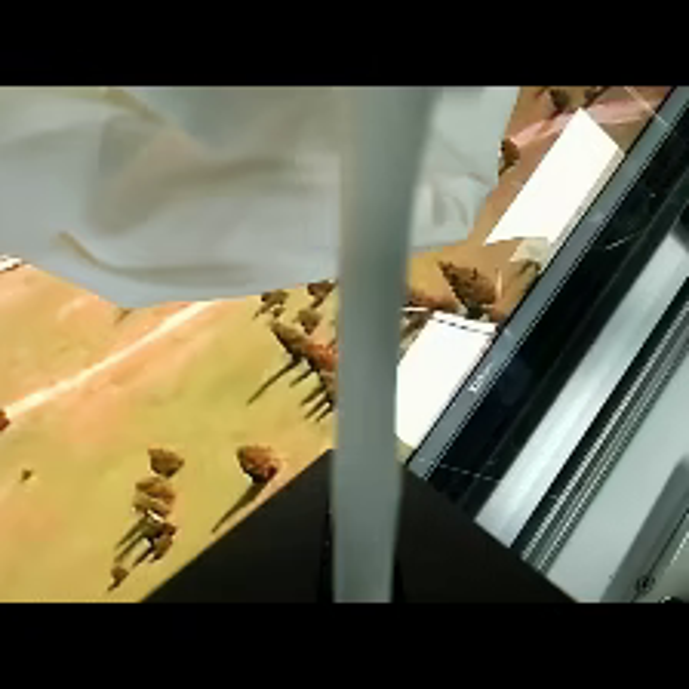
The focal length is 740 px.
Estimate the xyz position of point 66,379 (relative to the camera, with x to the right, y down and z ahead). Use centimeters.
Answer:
(-10.5, 1.0, 30.5)

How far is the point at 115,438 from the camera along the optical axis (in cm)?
31.0

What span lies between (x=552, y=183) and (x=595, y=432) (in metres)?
0.135

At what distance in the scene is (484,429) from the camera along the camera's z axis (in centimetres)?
37.8

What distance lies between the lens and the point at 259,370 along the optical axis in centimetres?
32.8

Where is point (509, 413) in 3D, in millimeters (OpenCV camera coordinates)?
(97, 30, 383)

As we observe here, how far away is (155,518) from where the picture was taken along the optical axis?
1.026ft

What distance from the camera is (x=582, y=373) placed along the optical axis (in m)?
0.395

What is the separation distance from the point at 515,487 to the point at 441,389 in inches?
2.88

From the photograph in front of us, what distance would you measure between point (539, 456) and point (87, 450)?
0.753 ft

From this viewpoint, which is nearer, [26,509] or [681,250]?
[26,509]

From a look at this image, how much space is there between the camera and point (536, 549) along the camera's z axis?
1.287ft

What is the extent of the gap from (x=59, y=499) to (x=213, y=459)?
6.5cm

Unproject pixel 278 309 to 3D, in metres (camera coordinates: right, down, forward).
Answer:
(-0.019, -0.021, 0.332)

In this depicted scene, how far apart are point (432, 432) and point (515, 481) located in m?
0.059

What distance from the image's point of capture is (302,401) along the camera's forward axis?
33.3cm

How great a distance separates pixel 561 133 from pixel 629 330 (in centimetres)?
11.2

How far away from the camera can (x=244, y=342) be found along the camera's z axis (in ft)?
1.073

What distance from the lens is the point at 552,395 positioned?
0.390m
